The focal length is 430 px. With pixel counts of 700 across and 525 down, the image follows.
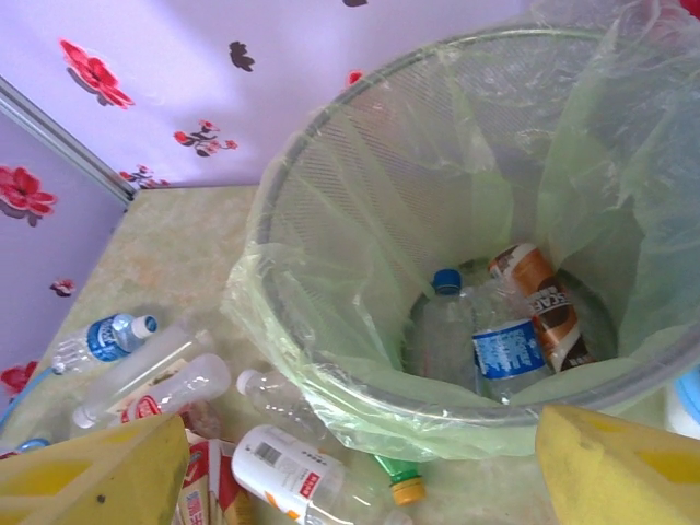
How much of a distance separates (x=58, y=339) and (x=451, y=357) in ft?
2.212

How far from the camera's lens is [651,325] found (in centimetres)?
25.9

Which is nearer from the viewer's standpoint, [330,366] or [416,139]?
[330,366]

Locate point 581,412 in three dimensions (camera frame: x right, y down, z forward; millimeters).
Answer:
(45, 30, 84)

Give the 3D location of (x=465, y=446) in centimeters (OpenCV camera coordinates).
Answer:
(4.9, 8.0, 18.4)

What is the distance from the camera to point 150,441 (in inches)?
3.12

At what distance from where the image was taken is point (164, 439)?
84 mm

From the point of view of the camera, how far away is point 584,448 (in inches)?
2.94

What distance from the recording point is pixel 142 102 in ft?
2.163

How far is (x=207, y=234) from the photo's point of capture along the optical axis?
0.725 meters

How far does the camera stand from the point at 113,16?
53.3 cm

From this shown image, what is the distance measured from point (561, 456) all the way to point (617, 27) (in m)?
0.252

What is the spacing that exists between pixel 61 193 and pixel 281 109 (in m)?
0.509

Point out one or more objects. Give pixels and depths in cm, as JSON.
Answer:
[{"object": "brown label", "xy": [544, 301], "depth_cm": 41.0}, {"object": "blue label", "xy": [505, 352], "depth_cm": 37.8}, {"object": "blue cap", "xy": [446, 281], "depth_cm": 48.1}]

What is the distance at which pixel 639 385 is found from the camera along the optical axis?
16.0cm

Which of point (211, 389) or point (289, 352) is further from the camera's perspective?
point (211, 389)

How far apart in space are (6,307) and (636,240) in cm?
92.1

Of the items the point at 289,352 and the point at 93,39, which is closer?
the point at 289,352
